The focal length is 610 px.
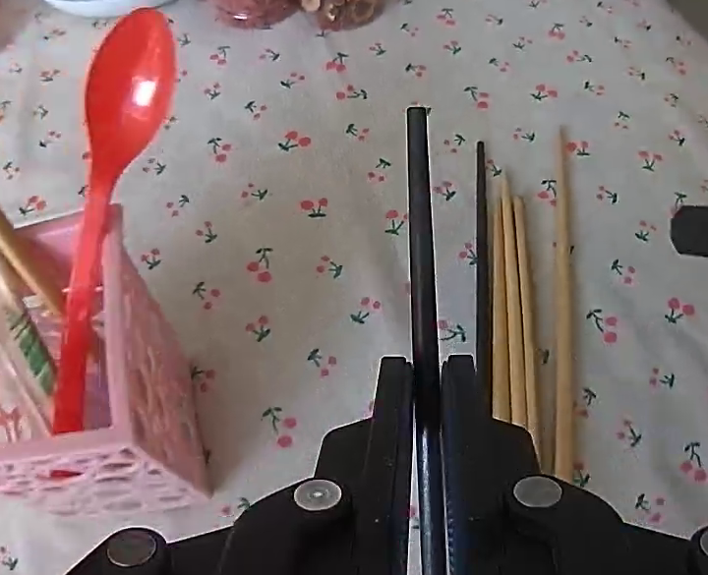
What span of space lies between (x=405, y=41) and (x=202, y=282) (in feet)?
0.654

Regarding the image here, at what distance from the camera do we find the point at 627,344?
9.97 inches

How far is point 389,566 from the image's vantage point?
6.8cm

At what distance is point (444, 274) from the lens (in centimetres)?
27.6

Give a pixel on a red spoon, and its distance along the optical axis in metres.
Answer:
(126, 90), 0.156 metres

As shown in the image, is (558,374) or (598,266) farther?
(598,266)

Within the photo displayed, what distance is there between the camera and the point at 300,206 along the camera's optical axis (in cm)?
29.5

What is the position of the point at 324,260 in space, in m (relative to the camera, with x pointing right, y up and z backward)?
(-0.014, 0.012, -0.281)

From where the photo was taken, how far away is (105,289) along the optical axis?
0.533 feet

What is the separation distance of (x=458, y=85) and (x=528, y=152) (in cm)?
6.2

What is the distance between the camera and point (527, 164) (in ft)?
1.006

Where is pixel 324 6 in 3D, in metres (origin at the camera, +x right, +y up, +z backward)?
(-0.022, 0.174, -0.349)

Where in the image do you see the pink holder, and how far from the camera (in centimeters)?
(53, 393), 19.0 centimeters

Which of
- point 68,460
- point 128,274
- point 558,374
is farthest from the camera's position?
point 558,374

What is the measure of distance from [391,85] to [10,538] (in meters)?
0.309

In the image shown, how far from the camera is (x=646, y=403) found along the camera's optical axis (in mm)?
239

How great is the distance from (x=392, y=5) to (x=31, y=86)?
0.249 m

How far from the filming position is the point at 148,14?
0.148 metres

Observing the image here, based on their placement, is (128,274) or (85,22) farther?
(85,22)
